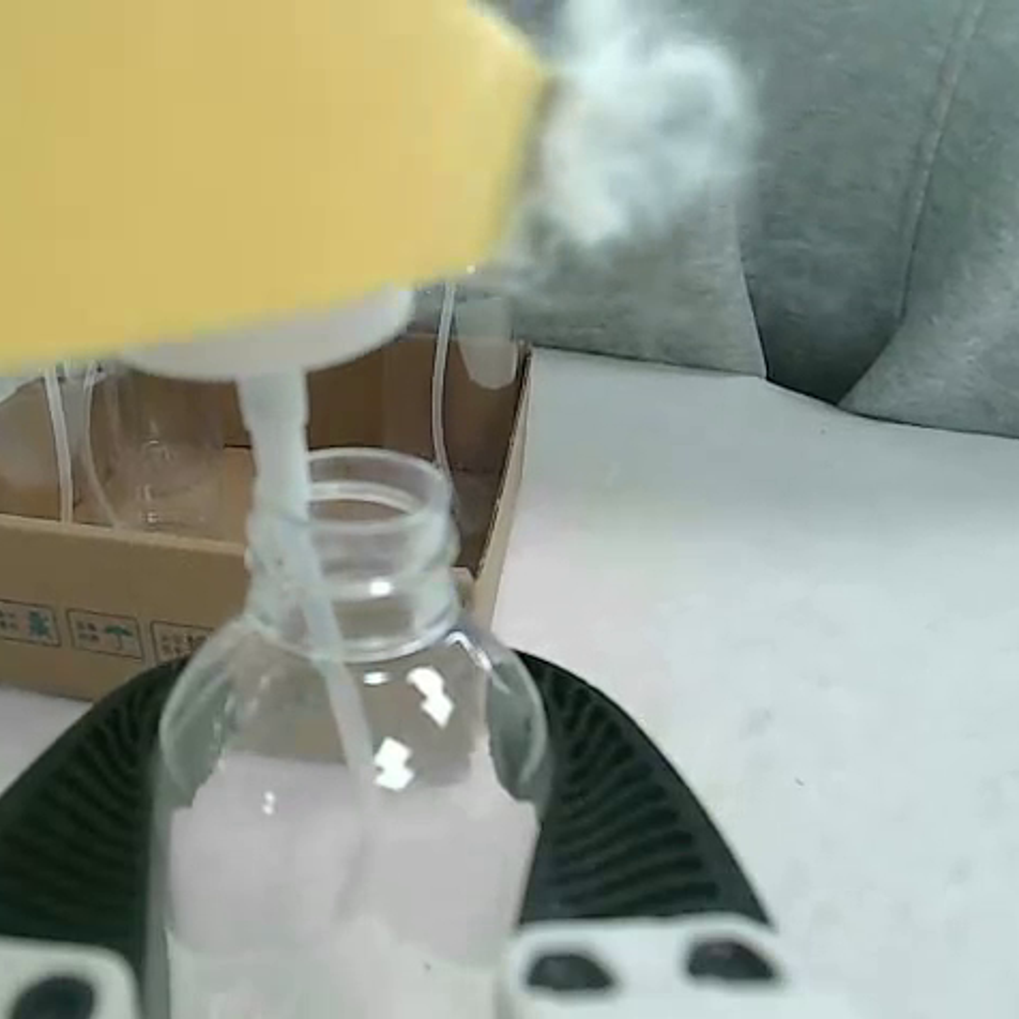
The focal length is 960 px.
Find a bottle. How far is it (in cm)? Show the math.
Location: (317, 876)
Opposite edges: (159, 732), (546, 753)
Size in the image = √((546 - 159)² + (753 - 732)²) = 388 px
True size ≈ 4.5 cm
Depth = focal length · true size / size in the image = 960 · 4.5 / 388 = 11.1 cm
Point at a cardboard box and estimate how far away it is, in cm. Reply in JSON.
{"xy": [1, 594], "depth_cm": 24.9}
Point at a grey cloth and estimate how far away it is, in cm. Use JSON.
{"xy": [870, 277], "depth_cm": 42.8}
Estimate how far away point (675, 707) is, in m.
0.277
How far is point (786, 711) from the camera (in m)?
0.277
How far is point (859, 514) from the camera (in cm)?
37.9
